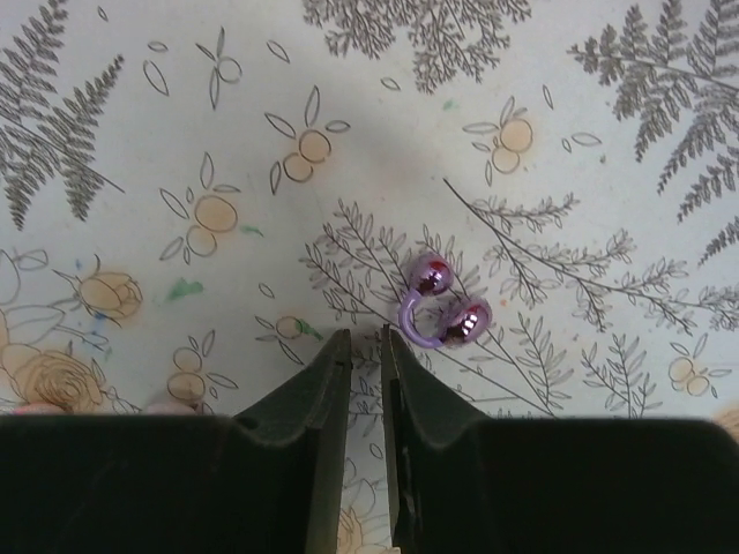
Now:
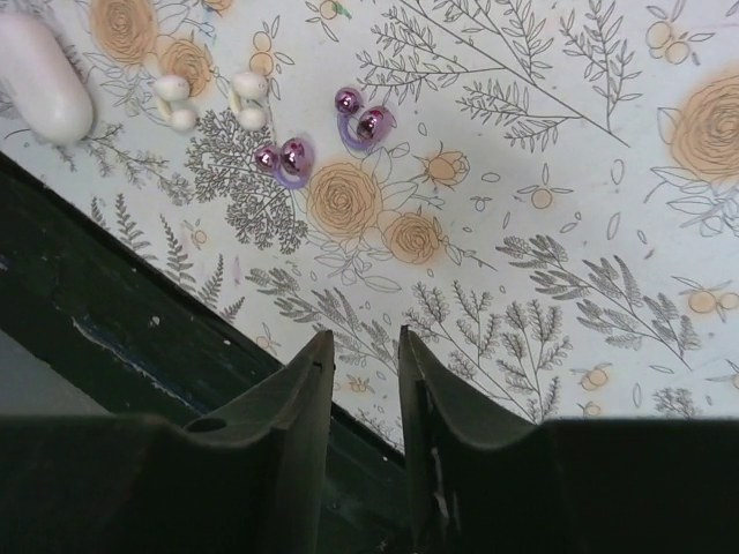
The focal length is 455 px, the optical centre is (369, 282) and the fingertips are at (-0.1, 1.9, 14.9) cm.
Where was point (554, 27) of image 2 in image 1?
[576, 358]
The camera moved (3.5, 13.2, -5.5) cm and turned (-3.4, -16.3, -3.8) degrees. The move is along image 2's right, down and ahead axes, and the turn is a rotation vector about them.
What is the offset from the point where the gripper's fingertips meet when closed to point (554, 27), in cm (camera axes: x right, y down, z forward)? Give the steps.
In image 1: (576, 358)
Lens distortion: small
Corrected for the turn = (576, 358) rotated by (3.4, 16.3, 3.8) degrees = (751, 363)
Disparity in y = 363 - 27 = 336 px
Pixels from centre = 363 - 282 = 81 px
Depth = (focal length * move down - pixels from centre * move ahead) / disparity = (455 * 13.2 - 81 * (-5.5)) / 336 = (6006 - (-445.5)) / 336 = 6451.5 / 336 = 19.2 cm
Right of the camera ~ 7.9 cm
Down from the camera ~ -10.9 cm
From the fingertips = (right, down, depth) - fingertips = (7.9, -10.9, 19.2) - (-0.1, 1.9, 14.9) = (8.0, -12.8, 4.3) cm
If I closed now, would that point be between the fingertips? no
